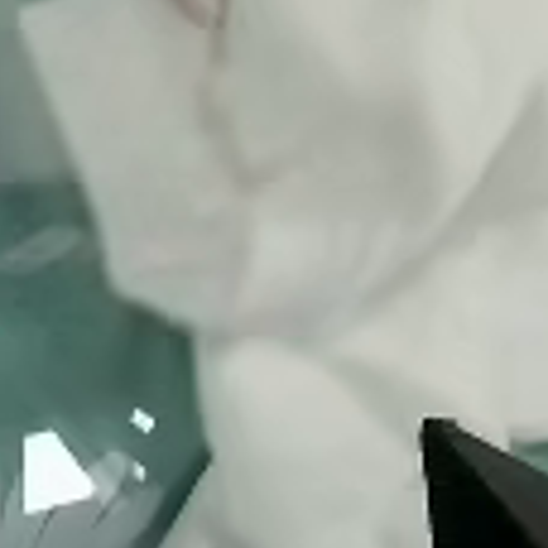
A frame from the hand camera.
line length the surface at (117, 233) to the surface at (21, 185): 2.8 centimetres
more remote of the surface at (45, 45) and the surface at (161, 334): the surface at (161, 334)
the surface at (117, 233) camera depth: 28.4 centimetres
camera range to the surface at (45, 31): 25.9 centimetres
camera depth of the surface at (137, 449): 31.4 centimetres
distance from camera to the surface at (146, 21): 27.4 centimetres
the surface at (21, 185) distance to camera: 26.8 centimetres
